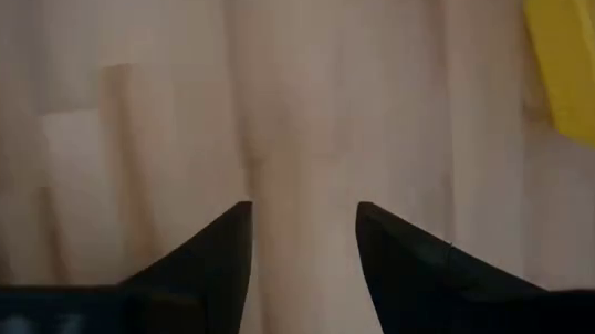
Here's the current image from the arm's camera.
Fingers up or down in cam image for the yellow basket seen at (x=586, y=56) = Up.
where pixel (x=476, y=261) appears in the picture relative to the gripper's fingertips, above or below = Below.
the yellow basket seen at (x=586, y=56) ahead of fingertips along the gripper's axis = 102 millimetres.
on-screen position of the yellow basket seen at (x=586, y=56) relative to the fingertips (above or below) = Above.
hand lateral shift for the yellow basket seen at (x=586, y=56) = Right: 156 millimetres.
